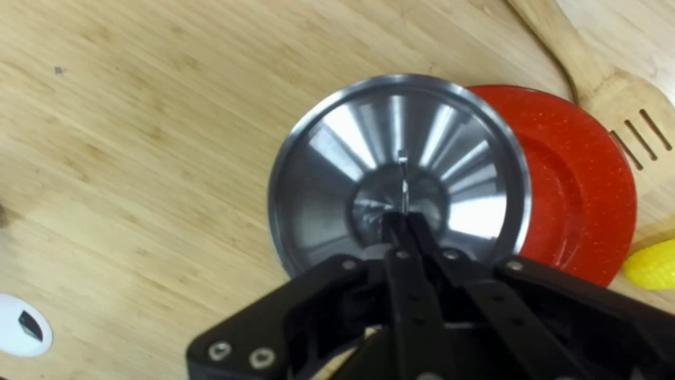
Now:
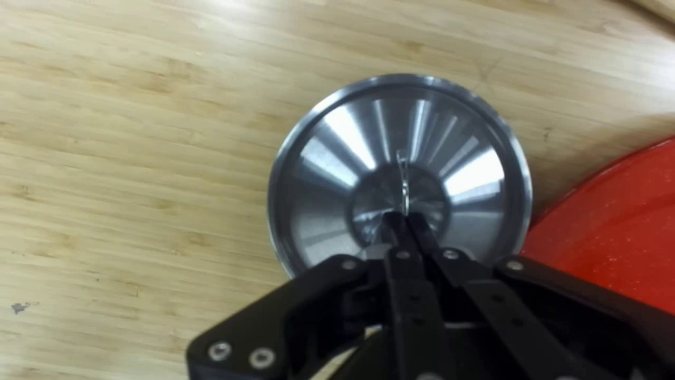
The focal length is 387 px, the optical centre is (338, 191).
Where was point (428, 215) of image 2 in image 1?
moved
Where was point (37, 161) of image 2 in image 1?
out of view
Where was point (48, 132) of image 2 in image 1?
out of view
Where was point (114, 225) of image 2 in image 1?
[137, 33]
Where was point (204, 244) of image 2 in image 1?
[194, 68]
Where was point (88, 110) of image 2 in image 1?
out of view
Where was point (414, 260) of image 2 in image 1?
on the gripper
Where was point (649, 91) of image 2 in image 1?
[500, 60]
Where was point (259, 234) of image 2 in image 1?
[232, 73]
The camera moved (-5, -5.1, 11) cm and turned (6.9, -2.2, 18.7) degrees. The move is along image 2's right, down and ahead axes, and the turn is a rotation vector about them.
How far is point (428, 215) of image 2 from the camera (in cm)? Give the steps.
In image 1: it moved, so can't triangulate
Depth by eye ≈ 18.1 cm
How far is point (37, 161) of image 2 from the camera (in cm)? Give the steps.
In image 1: out of view, so can't triangulate
Depth by eye ≈ 20.0 cm
